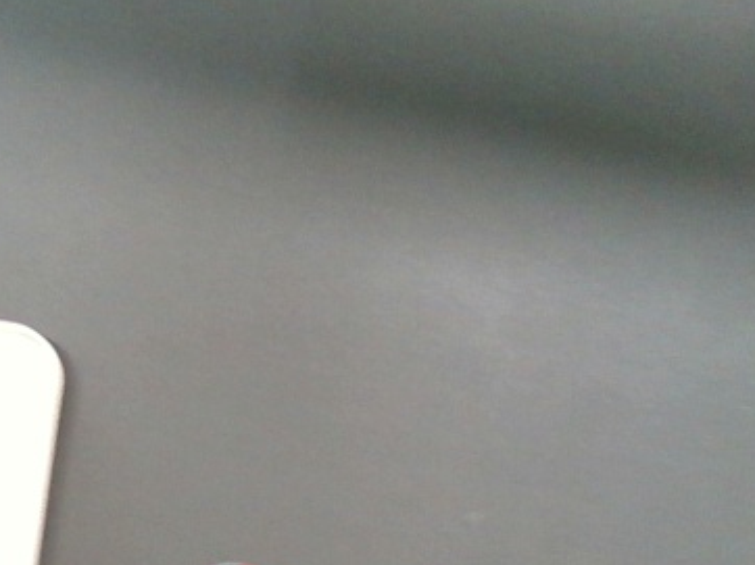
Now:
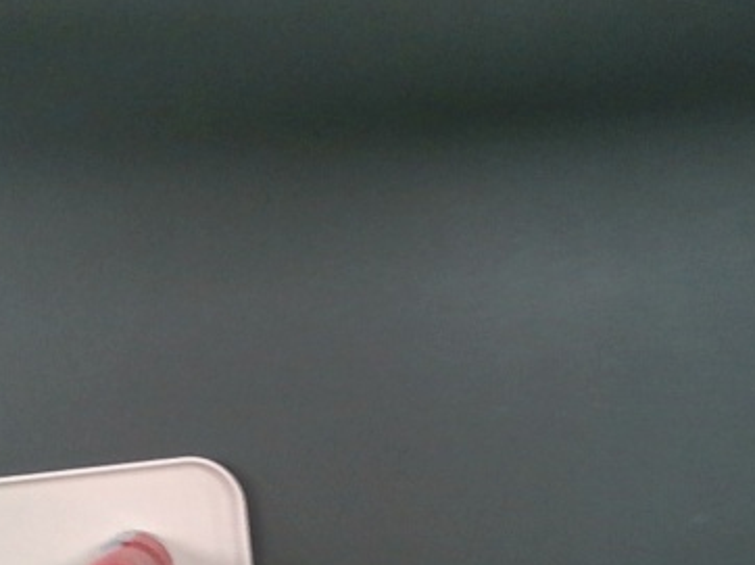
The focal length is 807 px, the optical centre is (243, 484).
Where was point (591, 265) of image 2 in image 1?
[442, 254]
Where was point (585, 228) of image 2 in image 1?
[445, 218]
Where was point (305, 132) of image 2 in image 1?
[214, 63]
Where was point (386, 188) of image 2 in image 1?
[273, 133]
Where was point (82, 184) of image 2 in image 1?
[2, 56]
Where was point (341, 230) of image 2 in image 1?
[222, 160]
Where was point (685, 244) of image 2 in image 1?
[534, 259]
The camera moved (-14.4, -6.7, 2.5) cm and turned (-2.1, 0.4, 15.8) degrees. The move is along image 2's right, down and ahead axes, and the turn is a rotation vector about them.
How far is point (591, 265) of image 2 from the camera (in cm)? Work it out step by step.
Same point in image 1: (442, 254)
Lens distortion: small
Without the rotation = (442, 254) rotated by (2.1, -0.4, -15.8) degrees = (364, 177)
Disparity in x = 364 − 591 = -227 px
Pixels from centre = 364 − 243 = 121 px
Depth = (focal length × move right − pixels from centre × move ahead) ÷ disparity = (807 × (-14.4) − 121 × 2.5) ÷ (-227) = (-11620.8 − 302.5) ÷ (-227) = -11923.3 ÷ (-227) = 52.5 cm
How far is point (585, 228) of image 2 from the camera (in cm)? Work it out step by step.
Same point in image 1: (445, 218)
Lens distortion: small
Without the rotation = (445, 218) rotated by (2.1, -0.4, -15.8) degrees = (357, 141)
Disparity in x = 357 − 585 = -228 px
Pixels from centre = 357 − 243 = 114 px
Depth = (focal length × move right − pixels from centre × move ahead) ÷ disparity = (807 × (-14.4) − 114 × 2.5) ÷ (-228) = (-11620.8 − 285) ÷ (-228) = -11905.8 ÷ (-228) = 52.2 cm
